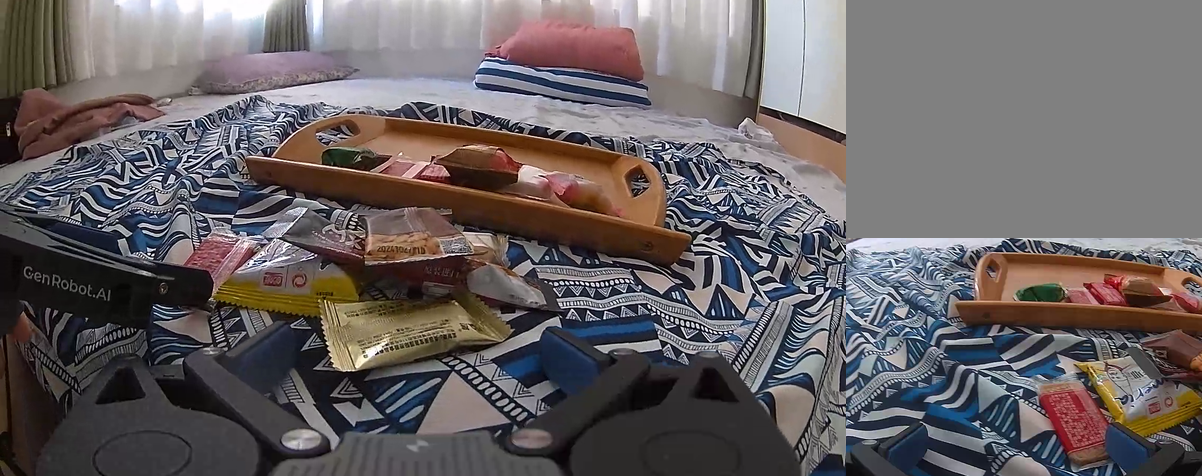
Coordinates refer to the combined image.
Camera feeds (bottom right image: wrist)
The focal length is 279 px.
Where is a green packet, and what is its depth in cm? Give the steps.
Location: (1042, 292)
Opposite edges: (1015, 292), (1065, 292)
Span in the image = 1065 - 1015 = 50 px
Real span ~ 5.6 cm
Depth = focal length * real span / span in the image = 279 * 5.6 / 50 = 31.2 cm
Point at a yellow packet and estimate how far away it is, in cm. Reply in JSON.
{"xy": [1142, 398], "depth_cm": 16.5}
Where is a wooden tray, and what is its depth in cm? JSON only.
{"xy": [1094, 315], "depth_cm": 27.7}
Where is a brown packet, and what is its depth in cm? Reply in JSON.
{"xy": [1183, 352], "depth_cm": 18.3}
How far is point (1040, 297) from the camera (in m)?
0.296
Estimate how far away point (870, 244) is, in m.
0.880
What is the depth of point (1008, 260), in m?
0.476
